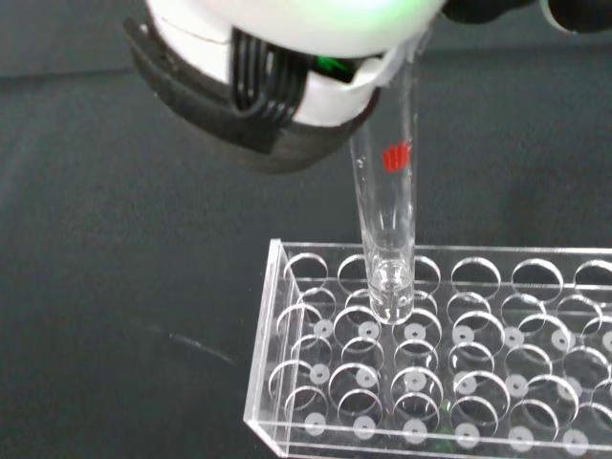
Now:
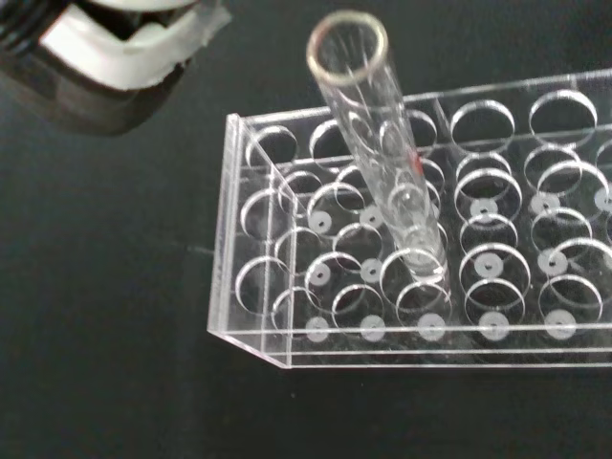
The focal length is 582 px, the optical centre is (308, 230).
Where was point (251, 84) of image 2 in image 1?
[240, 203]
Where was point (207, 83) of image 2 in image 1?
[203, 197]
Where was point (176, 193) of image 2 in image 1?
[164, 286]
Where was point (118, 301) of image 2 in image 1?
[100, 375]
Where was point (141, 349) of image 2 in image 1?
[115, 420]
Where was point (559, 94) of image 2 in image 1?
[474, 262]
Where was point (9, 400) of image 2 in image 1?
out of view
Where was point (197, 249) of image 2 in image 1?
[180, 337]
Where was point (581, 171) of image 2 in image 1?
[491, 314]
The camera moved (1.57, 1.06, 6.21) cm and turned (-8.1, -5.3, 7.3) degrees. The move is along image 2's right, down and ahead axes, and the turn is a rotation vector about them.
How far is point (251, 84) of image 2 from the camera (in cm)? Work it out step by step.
In image 1: (240, 203)
Lens distortion: small
With the camera's turn undone = (240, 203) rotated by (8.1, 5.3, -7.3) degrees = (285, 126)
Shift in y = 126 − 84 = 42 px
Pixels from centre = 126 − 230 = -104 px
Depth = (focal length × move down − pixels from centre × move ahead) / shift = (582 × 1.06 − (-104) × 6.21) / 42 = (616.92 − (-645.84)) / 42 = 1262.76 / 42 = 30.1 cm
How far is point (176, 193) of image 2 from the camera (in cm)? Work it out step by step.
In image 1: (164, 286)
Lens distortion: small
With the camera's turn undone = (164, 286) rotated by (8.1, 5.3, -7.3) degrees = (223, 217)
Shift in x = 223 − 176 = 47 px
Pixels from centre = 223 − 308 = -85 px
Depth = (focal length × move right − pixels from centre × move ahead) / shift = (582 × 1.57 − (-85) × 6.21) / 47 = (913.74 − (-527.85)) / 47 = 1441.59 / 47 = 30.7 cm
